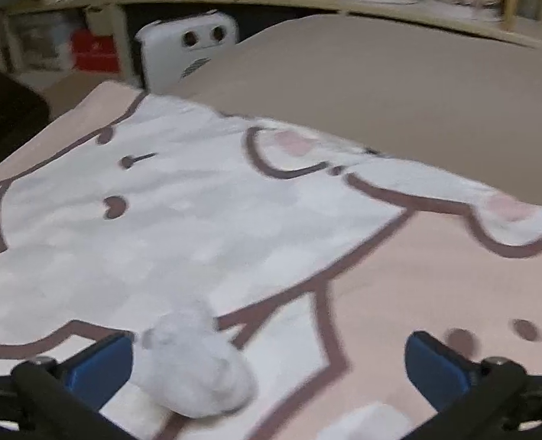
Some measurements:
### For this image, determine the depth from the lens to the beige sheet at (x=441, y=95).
around 531 millimetres

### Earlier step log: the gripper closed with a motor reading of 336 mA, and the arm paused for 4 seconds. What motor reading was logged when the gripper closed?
The logged motor reading was 336 mA.

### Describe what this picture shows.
A gripper with two dark and blue fingertips is over a white and pink fabric with brown cartoon-like outlines, with a crumpled white item between the fingers and a plain greyish-beige surface behind.

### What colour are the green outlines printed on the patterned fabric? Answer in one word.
Brown

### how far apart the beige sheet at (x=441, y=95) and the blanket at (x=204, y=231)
around 380 millimetres

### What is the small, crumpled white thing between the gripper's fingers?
It looks like a bunched-up piece of white cloth or tissue.

